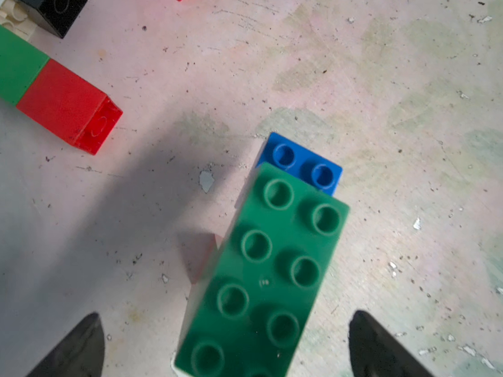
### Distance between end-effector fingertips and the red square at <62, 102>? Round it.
13 centimetres

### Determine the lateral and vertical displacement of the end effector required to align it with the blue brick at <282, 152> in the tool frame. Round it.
2 centimetres right; 4 centimetres up

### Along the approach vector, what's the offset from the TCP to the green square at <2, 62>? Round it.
10 centimetres

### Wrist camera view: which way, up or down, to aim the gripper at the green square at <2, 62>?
up

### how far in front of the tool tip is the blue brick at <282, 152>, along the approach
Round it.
3 centimetres

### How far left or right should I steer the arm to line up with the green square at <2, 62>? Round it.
12 centimetres left

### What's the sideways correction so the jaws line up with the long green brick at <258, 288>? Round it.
1 centimetre right

